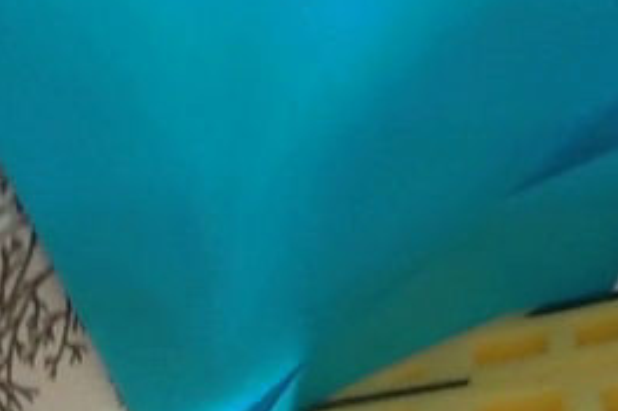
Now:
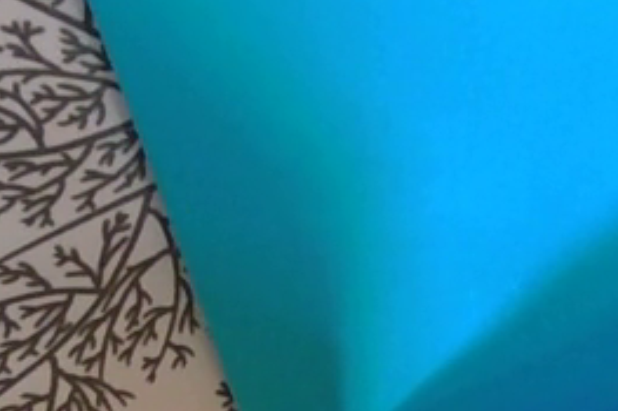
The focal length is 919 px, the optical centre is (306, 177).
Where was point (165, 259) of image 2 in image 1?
[53, 274]
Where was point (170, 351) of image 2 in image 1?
[67, 349]
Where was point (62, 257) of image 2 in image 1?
out of view
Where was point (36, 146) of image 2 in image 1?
out of view
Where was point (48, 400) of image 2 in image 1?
out of view
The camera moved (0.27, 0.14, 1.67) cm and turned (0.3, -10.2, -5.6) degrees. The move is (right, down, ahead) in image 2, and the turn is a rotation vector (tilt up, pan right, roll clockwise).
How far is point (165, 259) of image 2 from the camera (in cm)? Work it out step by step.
Same point in image 1: (53, 274)
Lens distortion: small
Corrected for the turn = (53, 274) rotated by (-0.3, 10.2, 5.6) degrees = (214, 259)
Parallax in x = 214 − 165 = 49 px
Pixels from centre = 214 − 306 = -92 px
Depth = (focal length × move right − pixels from centre × move ahead) ÷ parallax = (919 × 0.27 − (-92) × 1.67) ÷ 49 = (248.13 − (-153.64)) ÷ 49 = 401.77 ÷ 49 = 8.2 cm
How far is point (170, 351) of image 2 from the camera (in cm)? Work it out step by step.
Same point in image 1: (67, 349)
Lens distortion: small
Corrected for the turn = (67, 349) rotated by (-0.3, 10.2, 5.6) degrees = (220, 333)
Parallax in x = 220 − 170 = 50 px
Pixels from centre = 220 − 306 = -86 px
Depth = (focal length × move right − pixels from centre × move ahead) ÷ parallax = (919 × 0.27 − (-86) × 1.67) ÷ 50 = (248.13 − (-143.62)) ÷ 50 = 391.75 ÷ 50 = 7.8 cm
